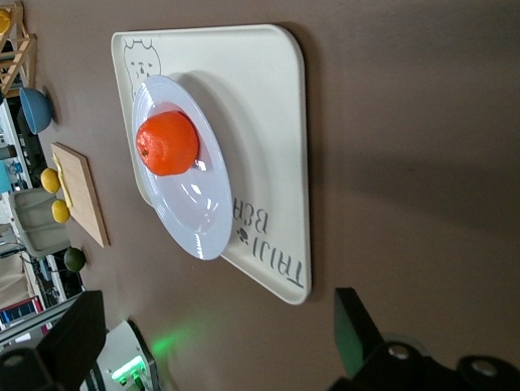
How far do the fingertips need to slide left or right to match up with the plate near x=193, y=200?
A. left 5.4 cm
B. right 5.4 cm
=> A. left 5.4 cm
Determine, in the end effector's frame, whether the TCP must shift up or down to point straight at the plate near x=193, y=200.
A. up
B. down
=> B. down
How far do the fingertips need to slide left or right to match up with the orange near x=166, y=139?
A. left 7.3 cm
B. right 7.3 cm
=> A. left 7.3 cm
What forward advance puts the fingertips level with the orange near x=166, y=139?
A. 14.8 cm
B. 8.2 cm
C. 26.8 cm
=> C. 26.8 cm
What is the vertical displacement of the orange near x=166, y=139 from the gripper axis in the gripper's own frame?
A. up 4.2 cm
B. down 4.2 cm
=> A. up 4.2 cm
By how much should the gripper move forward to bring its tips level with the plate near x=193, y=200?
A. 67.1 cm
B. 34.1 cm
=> B. 34.1 cm
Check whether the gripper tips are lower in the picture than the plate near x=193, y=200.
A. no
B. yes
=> B. yes
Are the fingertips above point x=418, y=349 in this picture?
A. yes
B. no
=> A. yes
